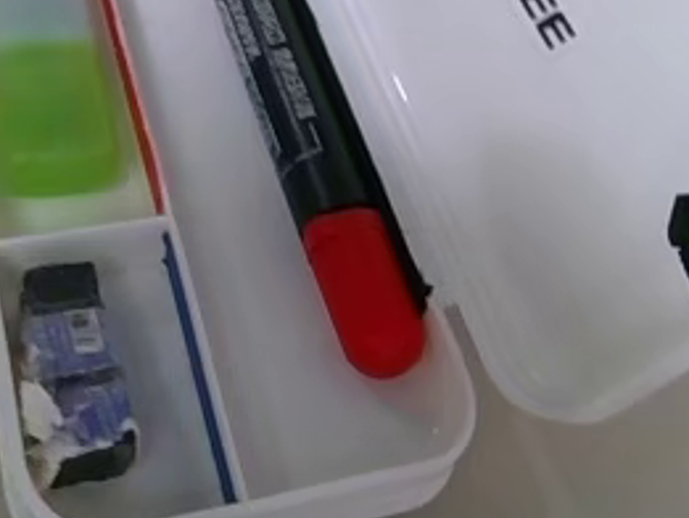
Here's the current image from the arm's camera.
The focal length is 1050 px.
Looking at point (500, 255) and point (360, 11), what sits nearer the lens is point (500, 255).
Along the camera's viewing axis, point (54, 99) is 227 mm out.
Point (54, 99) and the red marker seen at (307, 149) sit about 58 mm from each other.
